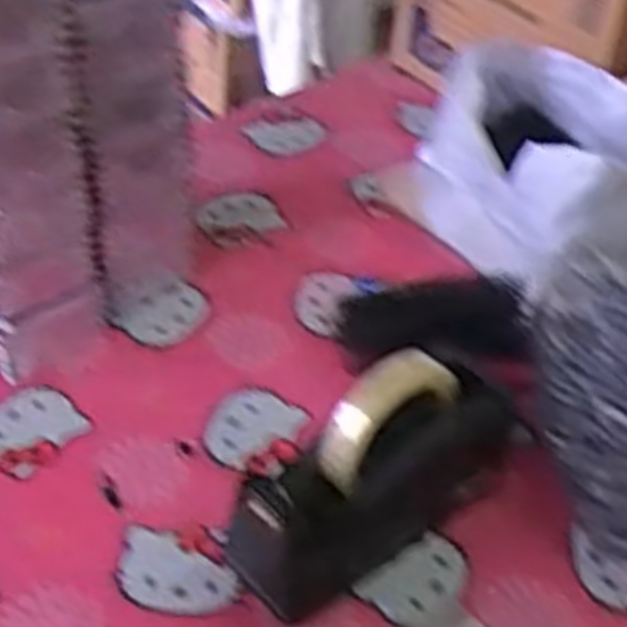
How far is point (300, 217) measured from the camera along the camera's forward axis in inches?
41.94

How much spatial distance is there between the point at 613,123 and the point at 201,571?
57.0 cm

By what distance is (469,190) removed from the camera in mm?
1051

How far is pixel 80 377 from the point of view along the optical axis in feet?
2.93

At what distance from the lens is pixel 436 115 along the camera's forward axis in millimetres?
1109

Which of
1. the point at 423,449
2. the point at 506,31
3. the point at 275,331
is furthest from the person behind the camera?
the point at 506,31

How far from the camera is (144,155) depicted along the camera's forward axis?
84.9 centimetres

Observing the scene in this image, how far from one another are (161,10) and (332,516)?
365mm

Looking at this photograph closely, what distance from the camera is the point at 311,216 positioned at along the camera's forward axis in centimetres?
105.8

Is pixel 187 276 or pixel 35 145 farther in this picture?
pixel 187 276

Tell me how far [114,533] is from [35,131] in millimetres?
282

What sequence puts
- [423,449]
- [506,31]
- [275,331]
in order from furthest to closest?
[506,31]
[275,331]
[423,449]

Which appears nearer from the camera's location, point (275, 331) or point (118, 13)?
point (118, 13)

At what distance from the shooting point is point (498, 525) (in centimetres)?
76.8

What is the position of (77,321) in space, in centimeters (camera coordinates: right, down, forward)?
(-19.1, 0.7, 88.7)

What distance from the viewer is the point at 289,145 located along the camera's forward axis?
1133mm

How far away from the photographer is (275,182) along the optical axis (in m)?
1.10

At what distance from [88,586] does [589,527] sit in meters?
0.34

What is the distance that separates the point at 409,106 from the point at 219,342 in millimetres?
400

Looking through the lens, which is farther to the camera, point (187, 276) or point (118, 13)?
point (187, 276)

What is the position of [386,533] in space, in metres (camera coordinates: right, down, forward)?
(0.050, 0.150, 0.745)

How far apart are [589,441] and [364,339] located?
234 millimetres

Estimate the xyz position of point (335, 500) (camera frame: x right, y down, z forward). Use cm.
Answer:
(1.4, 12.1, 70.5)
